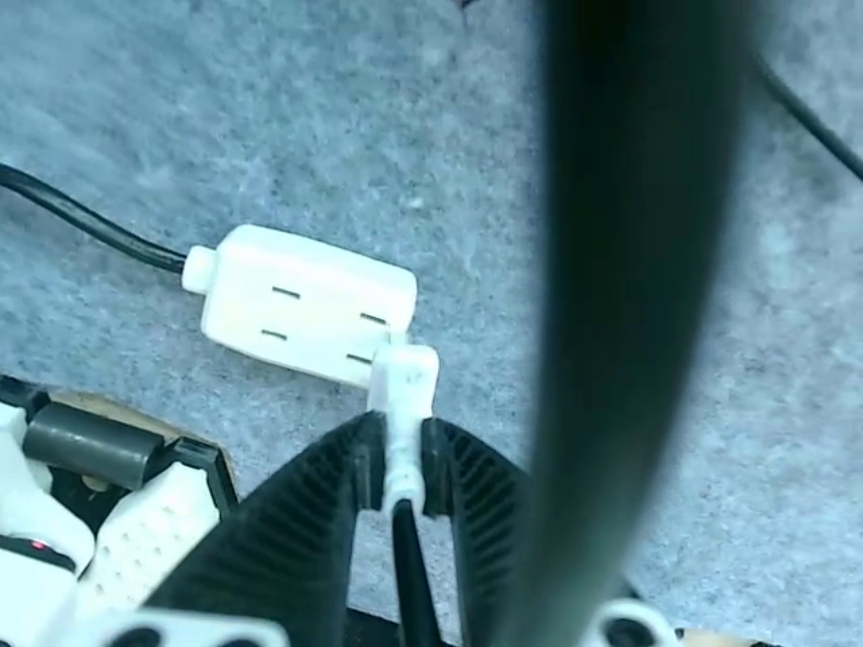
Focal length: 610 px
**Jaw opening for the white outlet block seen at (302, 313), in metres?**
0.033

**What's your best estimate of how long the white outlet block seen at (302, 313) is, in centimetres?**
5.7

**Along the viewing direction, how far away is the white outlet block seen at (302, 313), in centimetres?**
14.9

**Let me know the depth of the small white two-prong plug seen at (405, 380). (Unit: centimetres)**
13.8

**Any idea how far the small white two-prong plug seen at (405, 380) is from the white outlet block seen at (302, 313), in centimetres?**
3.2

